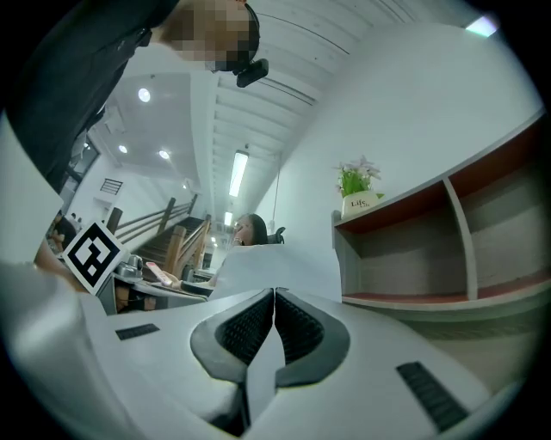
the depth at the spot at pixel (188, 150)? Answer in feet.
Roughly 6.9 feet.
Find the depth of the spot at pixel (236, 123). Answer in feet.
Roughly 5.2 feet.
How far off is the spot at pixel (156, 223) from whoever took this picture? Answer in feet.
Roughly 9.0 feet.
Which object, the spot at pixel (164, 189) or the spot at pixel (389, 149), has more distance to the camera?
The spot at pixel (164, 189).
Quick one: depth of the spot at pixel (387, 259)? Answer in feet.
Roughly 1.0 feet.
